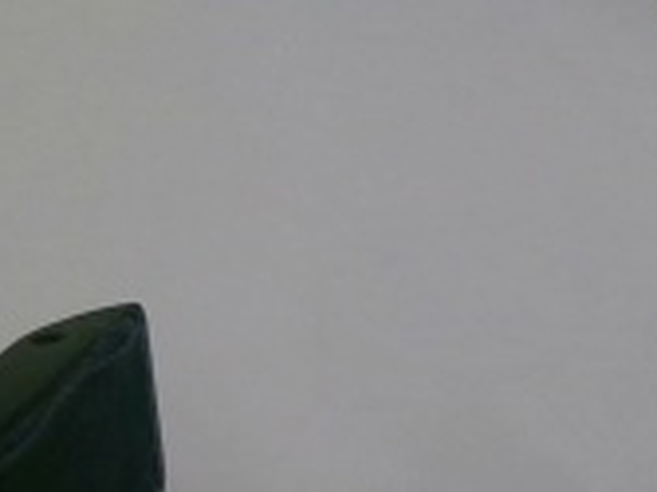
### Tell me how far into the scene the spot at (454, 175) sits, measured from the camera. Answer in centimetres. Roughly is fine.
~26 centimetres

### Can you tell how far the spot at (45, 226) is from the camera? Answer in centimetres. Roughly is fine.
~20 centimetres

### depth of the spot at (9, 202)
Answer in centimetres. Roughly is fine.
~21 centimetres

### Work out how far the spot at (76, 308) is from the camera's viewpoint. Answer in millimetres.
~188 millimetres

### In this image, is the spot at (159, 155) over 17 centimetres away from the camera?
Yes

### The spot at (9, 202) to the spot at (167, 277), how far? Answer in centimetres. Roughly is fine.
~4 centimetres

